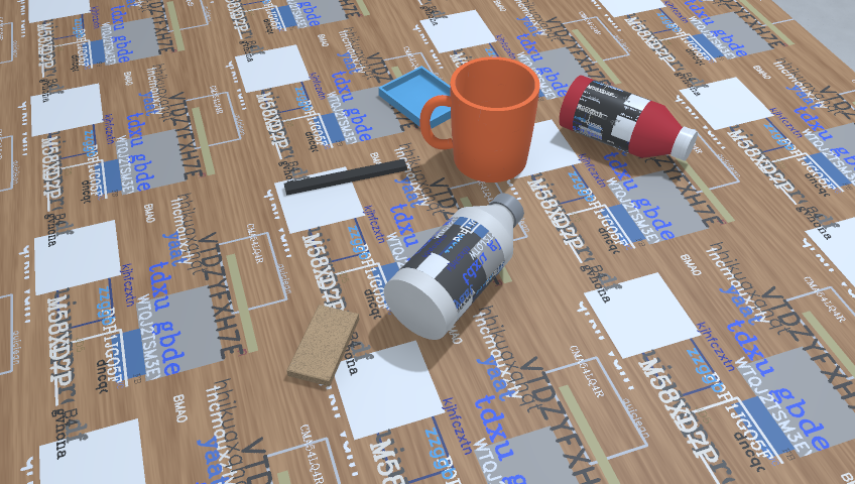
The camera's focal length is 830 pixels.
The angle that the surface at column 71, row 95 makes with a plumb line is 90°.
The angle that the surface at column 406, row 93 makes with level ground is 0°.
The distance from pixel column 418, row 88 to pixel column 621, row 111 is 22 centimeters.
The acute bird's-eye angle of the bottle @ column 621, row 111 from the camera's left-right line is 34°.
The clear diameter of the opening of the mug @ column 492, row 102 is 7 centimeters.
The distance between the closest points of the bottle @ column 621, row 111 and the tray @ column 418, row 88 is 10 centimeters.
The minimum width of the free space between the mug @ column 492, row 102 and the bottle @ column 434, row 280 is 5 centimeters.
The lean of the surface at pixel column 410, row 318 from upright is 0°.
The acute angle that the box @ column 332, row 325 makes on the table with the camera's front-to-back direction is 17°.
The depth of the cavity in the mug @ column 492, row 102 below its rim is 8 centimeters.
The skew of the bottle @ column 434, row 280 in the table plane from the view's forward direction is 36°.
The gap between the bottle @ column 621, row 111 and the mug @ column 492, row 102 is 4 centimeters.
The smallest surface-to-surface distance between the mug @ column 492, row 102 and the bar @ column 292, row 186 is 3 centimeters.
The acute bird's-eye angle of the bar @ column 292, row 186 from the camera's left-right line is 17°.
